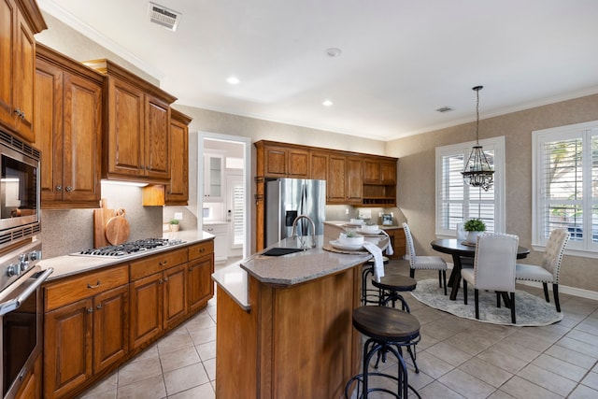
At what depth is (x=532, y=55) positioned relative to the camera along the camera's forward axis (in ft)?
9.86

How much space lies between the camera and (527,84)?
12.3ft

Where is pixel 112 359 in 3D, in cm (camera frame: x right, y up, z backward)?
(-144, -124, -211)

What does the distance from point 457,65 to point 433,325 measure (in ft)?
9.90

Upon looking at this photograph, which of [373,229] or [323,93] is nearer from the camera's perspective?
[373,229]

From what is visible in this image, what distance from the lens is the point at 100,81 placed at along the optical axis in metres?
2.29

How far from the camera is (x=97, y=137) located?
7.48 feet

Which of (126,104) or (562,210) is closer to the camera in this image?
(126,104)

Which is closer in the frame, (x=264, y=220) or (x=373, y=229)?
(x=373, y=229)

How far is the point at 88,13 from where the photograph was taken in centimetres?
232

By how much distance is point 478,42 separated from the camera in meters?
2.74

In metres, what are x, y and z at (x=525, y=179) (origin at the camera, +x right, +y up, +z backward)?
(3.69, 0.32, -4.45)

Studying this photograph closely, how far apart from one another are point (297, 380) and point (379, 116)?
476cm

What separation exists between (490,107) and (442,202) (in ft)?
6.24

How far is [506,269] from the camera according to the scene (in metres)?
3.12

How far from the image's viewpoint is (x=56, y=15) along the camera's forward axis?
2.24m

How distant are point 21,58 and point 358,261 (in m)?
2.06

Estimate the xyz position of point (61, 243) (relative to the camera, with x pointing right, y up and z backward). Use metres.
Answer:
(-1.96, -0.36, -2.26)

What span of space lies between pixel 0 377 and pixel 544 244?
5888mm

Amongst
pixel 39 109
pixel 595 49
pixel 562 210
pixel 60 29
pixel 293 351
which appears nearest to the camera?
pixel 293 351

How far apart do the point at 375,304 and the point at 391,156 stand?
14.0 ft

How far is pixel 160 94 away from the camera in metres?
2.86

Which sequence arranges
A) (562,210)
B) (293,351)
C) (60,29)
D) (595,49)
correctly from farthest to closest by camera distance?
1. (562,210)
2. (595,49)
3. (60,29)
4. (293,351)
